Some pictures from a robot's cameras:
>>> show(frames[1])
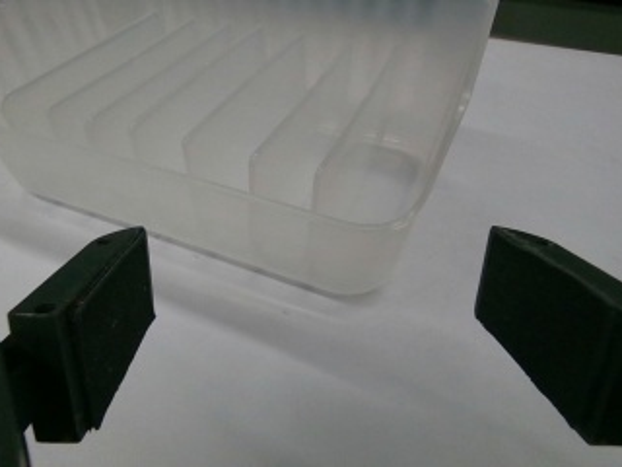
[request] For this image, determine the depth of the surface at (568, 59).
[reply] 377 mm.
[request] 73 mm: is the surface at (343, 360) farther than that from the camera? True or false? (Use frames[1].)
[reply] True.
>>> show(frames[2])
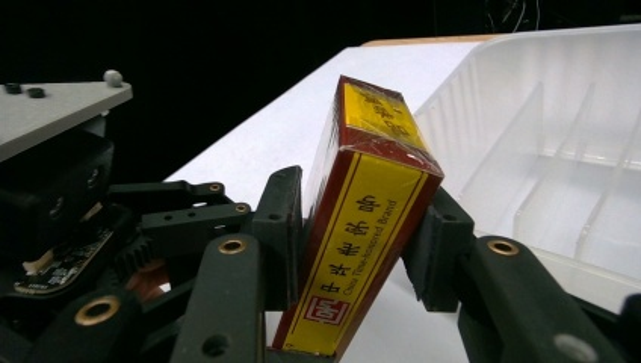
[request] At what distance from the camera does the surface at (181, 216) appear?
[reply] 147 mm.
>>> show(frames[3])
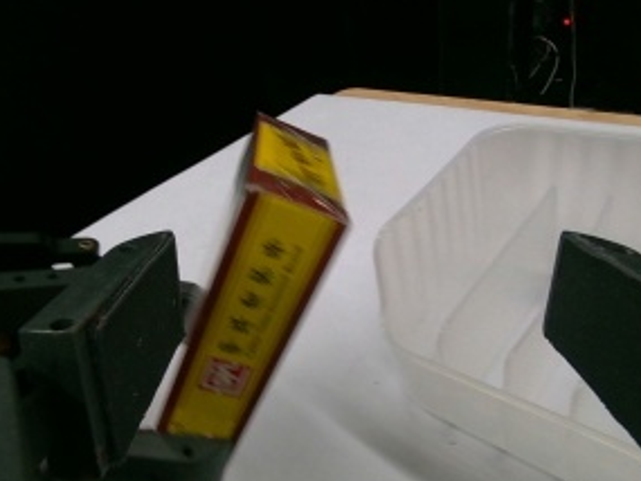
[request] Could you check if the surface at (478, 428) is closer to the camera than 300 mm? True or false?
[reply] True.
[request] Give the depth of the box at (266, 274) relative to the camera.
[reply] 105 mm.
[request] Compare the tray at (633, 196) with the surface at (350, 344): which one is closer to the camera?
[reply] The tray at (633, 196).
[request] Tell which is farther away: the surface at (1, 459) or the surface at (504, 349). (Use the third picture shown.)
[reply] The surface at (504, 349).
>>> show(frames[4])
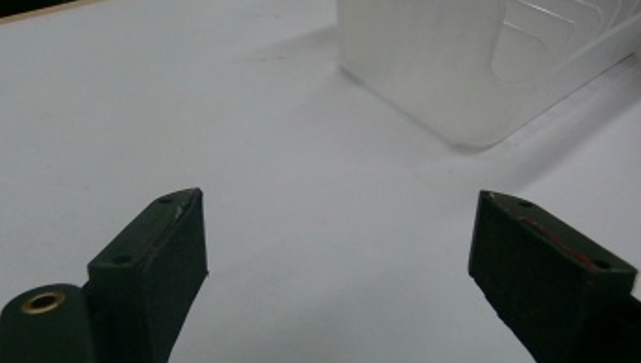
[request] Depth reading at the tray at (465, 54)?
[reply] 199 mm.
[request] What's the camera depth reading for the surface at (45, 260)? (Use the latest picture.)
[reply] 179 mm.
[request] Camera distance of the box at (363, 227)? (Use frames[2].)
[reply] 79 mm.
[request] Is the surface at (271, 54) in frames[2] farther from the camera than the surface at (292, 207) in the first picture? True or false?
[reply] True.
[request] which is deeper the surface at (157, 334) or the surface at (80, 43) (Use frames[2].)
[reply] The surface at (80, 43).
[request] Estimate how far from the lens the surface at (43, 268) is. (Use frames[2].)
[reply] 110 mm.
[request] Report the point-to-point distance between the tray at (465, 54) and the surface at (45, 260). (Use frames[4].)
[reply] 222 mm.
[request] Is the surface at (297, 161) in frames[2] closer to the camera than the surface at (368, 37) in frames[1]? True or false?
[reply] False.
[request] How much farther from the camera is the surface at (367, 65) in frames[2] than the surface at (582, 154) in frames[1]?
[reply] 244 mm.
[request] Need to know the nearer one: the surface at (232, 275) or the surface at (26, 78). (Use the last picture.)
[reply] The surface at (232, 275).
